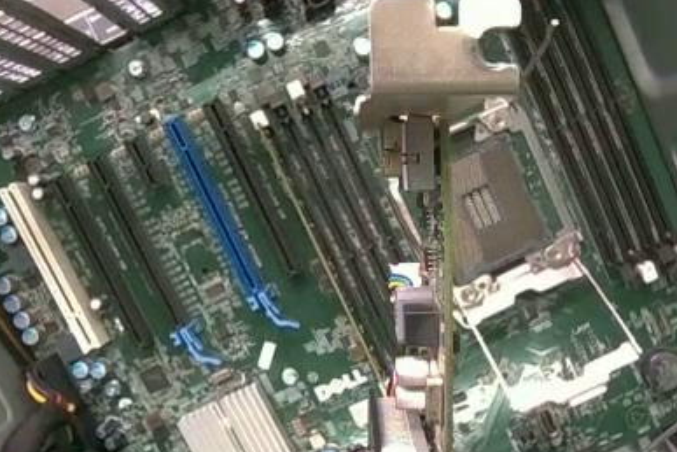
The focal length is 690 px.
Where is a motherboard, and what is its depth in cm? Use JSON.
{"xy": [198, 235], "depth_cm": 33.3}
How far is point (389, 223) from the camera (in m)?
0.33
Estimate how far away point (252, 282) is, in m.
0.33
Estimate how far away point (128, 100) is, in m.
0.33
